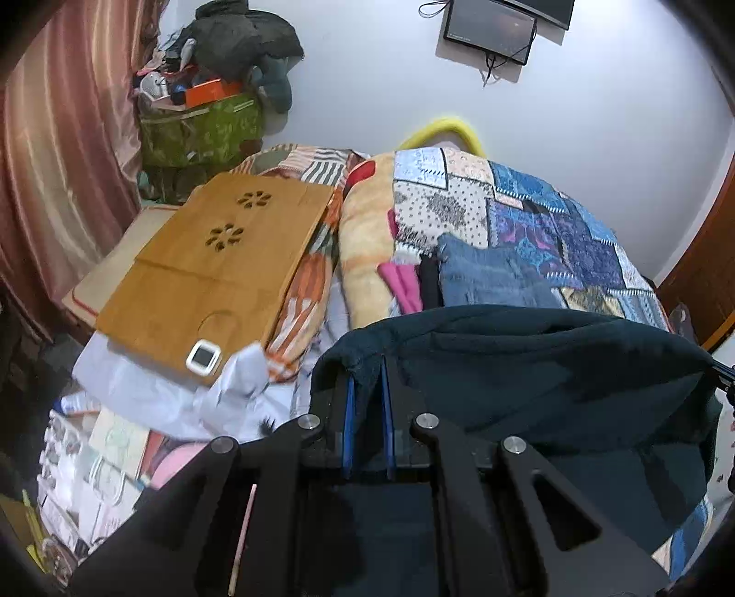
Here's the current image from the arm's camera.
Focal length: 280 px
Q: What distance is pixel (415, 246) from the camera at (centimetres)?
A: 47.0
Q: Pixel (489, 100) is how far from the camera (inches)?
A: 40.9
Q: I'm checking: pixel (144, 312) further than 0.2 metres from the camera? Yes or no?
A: yes
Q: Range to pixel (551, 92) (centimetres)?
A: 89.6
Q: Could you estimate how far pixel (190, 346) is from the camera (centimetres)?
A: 33.0
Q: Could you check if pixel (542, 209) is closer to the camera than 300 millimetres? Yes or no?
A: no
